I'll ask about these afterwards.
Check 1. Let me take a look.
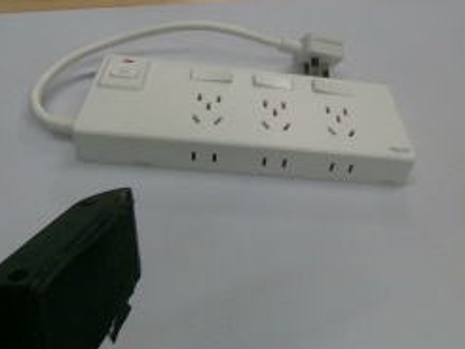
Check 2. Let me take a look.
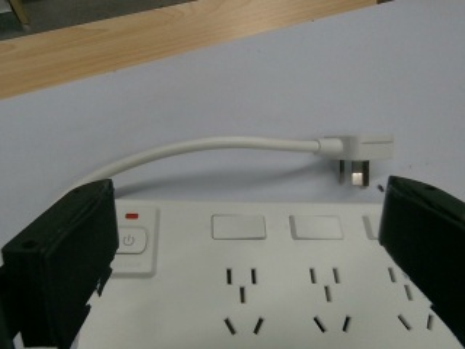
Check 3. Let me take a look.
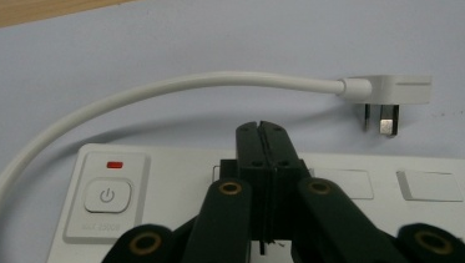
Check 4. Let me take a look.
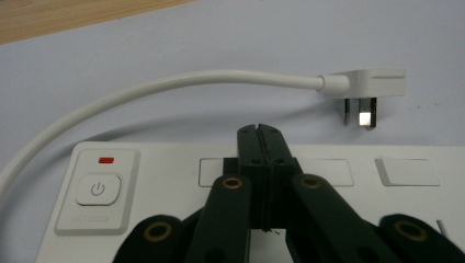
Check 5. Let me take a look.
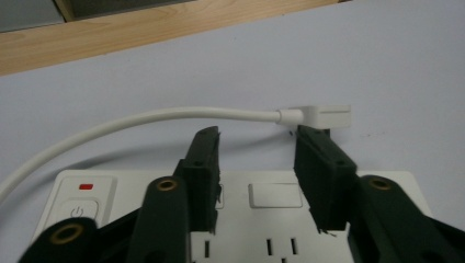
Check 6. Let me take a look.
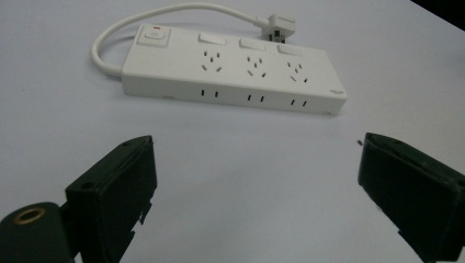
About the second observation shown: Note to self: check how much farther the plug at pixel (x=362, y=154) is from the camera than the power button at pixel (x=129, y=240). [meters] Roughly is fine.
Approx. 0.04 metres.
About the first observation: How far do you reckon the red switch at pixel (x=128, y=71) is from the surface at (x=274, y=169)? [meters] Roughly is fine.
Approx. 0.12 metres.
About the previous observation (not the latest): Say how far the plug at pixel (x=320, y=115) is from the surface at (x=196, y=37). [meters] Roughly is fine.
Approx. 0.16 metres.
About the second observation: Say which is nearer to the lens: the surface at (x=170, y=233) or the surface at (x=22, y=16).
The surface at (x=170, y=233).
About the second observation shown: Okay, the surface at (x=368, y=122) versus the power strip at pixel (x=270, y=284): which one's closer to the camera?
The power strip at pixel (x=270, y=284).
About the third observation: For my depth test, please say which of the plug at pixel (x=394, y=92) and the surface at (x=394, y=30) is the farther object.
The surface at (x=394, y=30).
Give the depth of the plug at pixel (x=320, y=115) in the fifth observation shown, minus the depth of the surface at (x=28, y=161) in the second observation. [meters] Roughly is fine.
-0.05 metres.
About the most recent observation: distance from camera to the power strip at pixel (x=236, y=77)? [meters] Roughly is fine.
Approx. 0.22 metres.
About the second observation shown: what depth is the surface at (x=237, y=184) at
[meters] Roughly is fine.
Approx. 0.22 metres.
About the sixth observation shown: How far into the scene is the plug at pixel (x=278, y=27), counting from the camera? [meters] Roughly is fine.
Approx. 0.29 metres.
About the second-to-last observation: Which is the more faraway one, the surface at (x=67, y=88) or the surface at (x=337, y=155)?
The surface at (x=67, y=88).
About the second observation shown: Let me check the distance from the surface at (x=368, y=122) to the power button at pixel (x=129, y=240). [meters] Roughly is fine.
Approx. 0.21 metres.
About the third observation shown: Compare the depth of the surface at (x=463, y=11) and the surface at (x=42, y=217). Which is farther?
The surface at (x=463, y=11).
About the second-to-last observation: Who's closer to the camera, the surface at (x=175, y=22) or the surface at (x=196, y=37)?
The surface at (x=196, y=37).
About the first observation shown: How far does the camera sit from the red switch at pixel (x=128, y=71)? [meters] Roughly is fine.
Approx. 0.29 metres.
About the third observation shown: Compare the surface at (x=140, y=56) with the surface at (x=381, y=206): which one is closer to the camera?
The surface at (x=381, y=206).
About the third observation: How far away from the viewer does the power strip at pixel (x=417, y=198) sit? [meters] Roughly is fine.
Approx. 0.12 metres.
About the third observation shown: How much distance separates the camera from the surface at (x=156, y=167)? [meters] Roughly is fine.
Approx. 0.12 metres.
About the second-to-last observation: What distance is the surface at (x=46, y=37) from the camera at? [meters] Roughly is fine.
Approx. 0.26 metres.
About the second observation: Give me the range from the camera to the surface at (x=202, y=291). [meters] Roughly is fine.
Approx. 0.16 metres.
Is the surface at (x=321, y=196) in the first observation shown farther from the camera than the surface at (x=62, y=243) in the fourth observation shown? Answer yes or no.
Yes.
